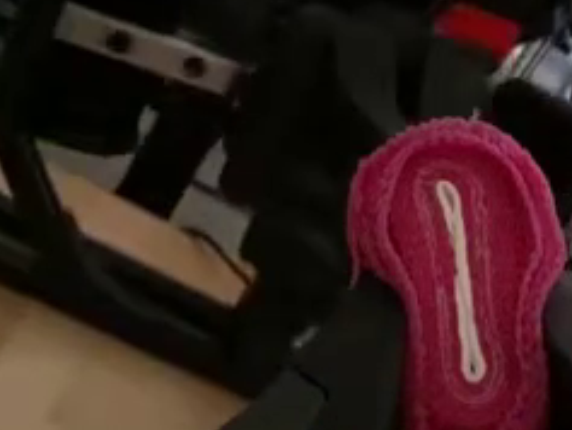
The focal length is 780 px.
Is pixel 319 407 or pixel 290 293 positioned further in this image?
pixel 290 293

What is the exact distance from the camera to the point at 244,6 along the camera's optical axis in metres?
0.24

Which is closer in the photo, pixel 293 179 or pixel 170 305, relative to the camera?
pixel 293 179

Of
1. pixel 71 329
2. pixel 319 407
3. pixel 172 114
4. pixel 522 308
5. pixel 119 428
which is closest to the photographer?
pixel 319 407

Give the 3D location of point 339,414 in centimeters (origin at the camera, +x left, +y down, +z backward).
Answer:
(-0.5, 1.7, -6.7)

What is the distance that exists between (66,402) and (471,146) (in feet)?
1.47

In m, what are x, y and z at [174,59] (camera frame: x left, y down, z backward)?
(0.028, -0.041, -0.206)

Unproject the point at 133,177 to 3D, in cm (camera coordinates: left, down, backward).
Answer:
(17.6, -4.5, -95.3)

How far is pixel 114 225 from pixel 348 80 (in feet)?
1.70

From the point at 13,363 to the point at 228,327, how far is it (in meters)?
0.15

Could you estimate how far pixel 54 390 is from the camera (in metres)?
0.51

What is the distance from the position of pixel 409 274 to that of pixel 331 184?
0.363ft

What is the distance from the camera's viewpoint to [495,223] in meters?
0.10

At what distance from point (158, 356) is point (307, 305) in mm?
114

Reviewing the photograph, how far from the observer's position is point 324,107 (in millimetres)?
205

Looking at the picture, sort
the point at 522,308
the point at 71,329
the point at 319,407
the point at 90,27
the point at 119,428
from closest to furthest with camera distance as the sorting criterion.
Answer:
the point at 319,407, the point at 522,308, the point at 90,27, the point at 119,428, the point at 71,329

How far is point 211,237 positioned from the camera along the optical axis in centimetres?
74.9

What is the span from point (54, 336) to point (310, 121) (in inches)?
15.24

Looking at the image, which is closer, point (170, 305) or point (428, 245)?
point (428, 245)

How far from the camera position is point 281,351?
1.908 ft

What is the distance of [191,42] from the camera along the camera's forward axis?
0.21 metres

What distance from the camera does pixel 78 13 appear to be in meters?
0.19

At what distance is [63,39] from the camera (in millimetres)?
194
